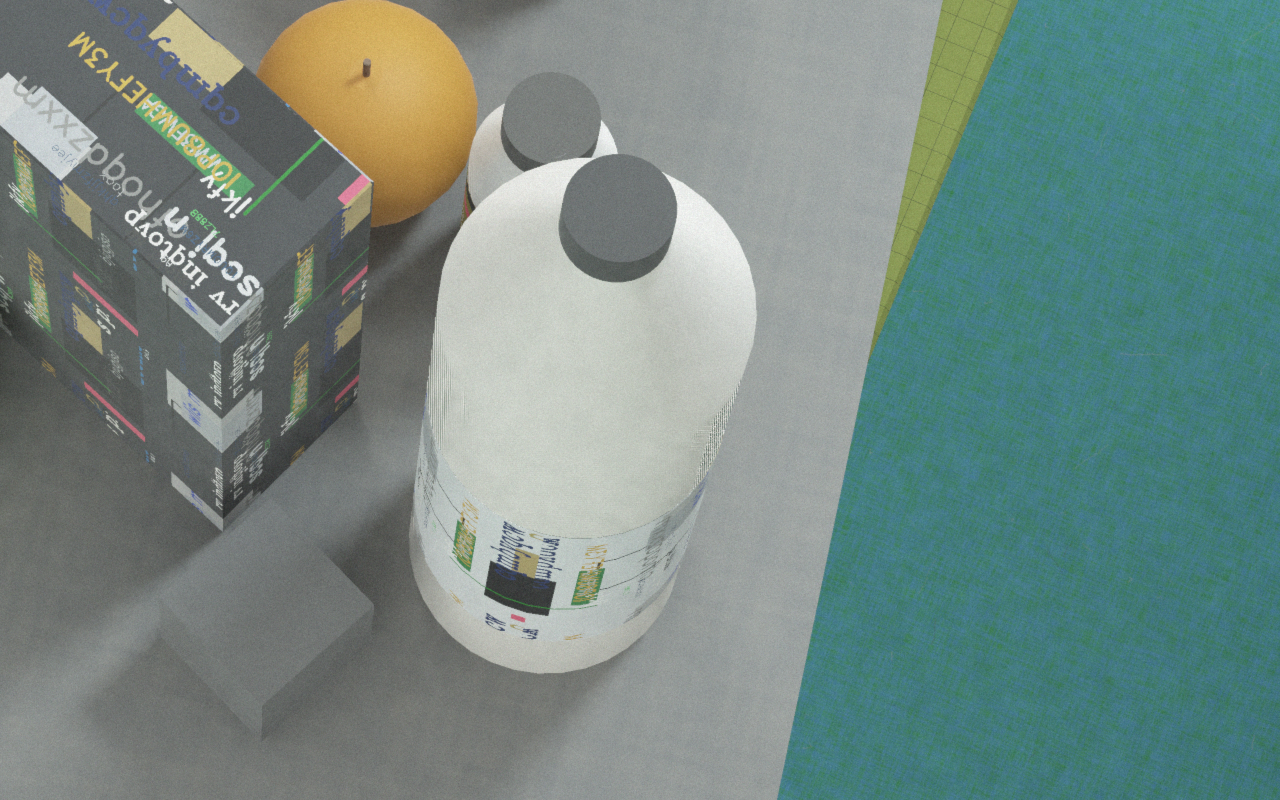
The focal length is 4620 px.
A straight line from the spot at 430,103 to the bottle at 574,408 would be 0.25 metres long.
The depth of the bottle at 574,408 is 1.25 metres.
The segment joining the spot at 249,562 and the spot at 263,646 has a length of 0.03 metres.
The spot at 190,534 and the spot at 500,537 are 0.17 metres apart.
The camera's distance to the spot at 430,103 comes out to 1.47 metres.
